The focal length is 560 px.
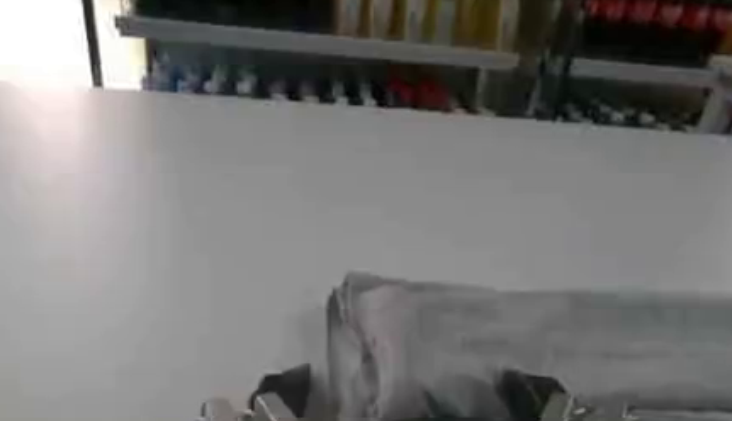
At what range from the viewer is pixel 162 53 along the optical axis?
1.496m

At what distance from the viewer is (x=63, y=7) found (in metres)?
1.784

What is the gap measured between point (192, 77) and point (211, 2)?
0.731ft

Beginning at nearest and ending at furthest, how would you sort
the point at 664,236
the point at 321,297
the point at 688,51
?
the point at 321,297 < the point at 664,236 < the point at 688,51

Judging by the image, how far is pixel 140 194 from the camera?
358 mm

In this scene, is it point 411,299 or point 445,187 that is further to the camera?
point 445,187

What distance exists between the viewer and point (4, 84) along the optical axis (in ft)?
1.704

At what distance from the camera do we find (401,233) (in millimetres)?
349

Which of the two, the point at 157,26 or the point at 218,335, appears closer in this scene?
the point at 218,335

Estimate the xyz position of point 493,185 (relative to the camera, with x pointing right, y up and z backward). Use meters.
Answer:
(0.098, 0.018, -0.431)

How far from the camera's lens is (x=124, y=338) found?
23.9 cm

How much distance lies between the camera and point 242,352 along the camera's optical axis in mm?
239

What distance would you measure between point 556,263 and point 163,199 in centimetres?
24.6

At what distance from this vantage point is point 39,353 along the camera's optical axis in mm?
226

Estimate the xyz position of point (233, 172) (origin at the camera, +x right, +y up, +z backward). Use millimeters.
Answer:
(-94, 26, -402)

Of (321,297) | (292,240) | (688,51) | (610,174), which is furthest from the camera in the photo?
(688,51)

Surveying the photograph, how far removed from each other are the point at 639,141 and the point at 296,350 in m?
0.476

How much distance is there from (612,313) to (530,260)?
0.218 feet

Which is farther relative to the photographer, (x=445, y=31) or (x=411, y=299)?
(x=445, y=31)

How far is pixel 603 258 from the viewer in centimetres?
34.8

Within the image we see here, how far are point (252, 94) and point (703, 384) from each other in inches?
47.45

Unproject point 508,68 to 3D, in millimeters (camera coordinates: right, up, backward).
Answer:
(337, 332, -1341)

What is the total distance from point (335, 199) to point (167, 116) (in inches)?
7.79
